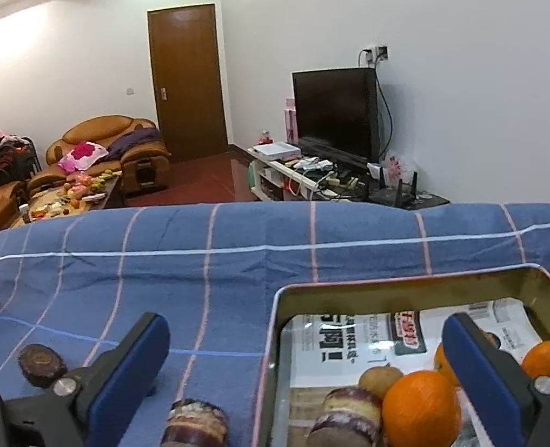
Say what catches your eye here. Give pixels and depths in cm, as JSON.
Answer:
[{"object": "small brown fruit", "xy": [380, 381], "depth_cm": 15.6}, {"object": "pink-rimmed metal tin", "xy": [266, 371], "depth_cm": 15.4}]

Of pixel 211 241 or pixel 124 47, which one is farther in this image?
pixel 124 47

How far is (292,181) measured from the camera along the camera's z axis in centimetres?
185.0

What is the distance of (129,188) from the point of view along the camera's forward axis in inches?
119.39

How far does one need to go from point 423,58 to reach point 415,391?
140.9 centimetres

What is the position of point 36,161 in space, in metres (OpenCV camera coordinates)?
(-2.981, -0.752, 3.281)

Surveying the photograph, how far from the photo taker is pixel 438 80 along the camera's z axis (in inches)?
44.60

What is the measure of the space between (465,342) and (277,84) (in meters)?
2.851

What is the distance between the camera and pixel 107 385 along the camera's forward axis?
0.226ft

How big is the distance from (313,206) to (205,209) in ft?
0.331

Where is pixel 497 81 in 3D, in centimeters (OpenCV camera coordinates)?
(75.6, -49.3, 87.4)

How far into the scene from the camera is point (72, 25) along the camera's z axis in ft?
10.004

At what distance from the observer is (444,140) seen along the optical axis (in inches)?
47.16

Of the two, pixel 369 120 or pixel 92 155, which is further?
pixel 92 155

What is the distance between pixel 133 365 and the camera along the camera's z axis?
0.267 ft

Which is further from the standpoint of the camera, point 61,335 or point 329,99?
point 329,99

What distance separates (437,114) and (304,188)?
0.756 metres

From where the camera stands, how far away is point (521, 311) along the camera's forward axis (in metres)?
0.204
